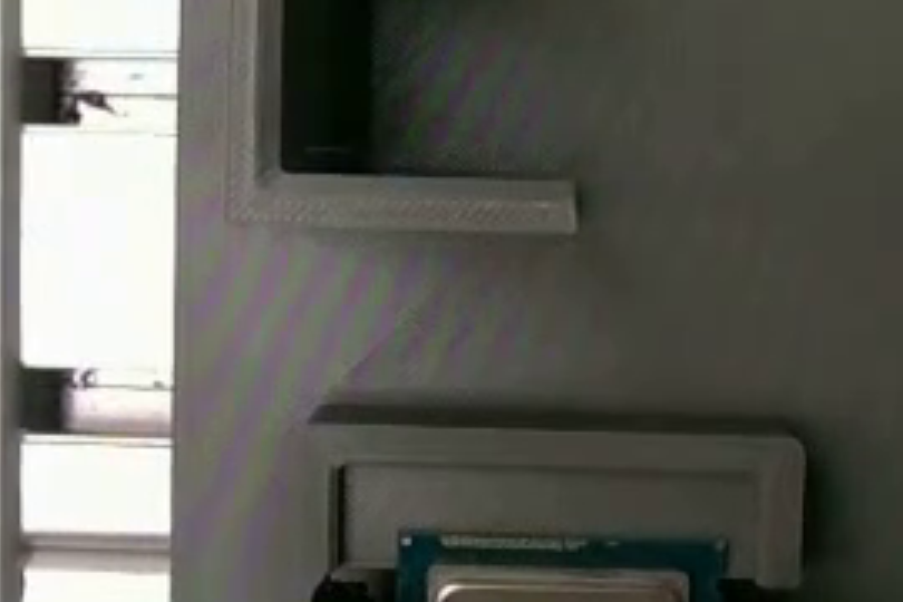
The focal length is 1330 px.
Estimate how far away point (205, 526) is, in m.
0.164
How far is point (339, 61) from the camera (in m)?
0.147
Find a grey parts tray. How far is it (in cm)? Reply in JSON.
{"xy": [403, 473], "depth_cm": 15.4}
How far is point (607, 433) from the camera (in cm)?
15.3
